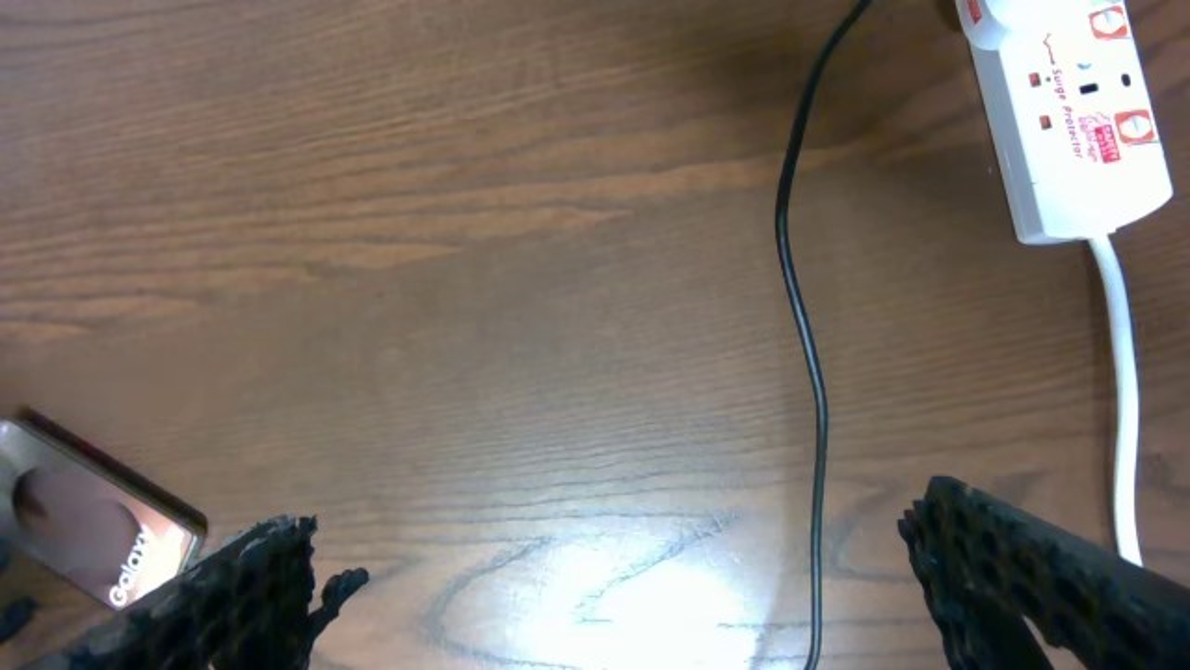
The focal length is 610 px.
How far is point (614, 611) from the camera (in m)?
0.347
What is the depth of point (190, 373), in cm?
39.1
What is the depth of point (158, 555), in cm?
38.0
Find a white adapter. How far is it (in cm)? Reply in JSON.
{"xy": [1084, 170], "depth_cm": 29.4}
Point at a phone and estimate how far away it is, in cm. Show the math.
Pixel: (93, 520)
Edge pixels: (48, 566), (114, 460)
Apparent size = √((114 − 48)² + (566 − 460)²) = 125 px
Real size ≈ 7.9 cm
Distance = focal length × real size / apparent size = 610 × 7.9 / 125 = 38.6 cm
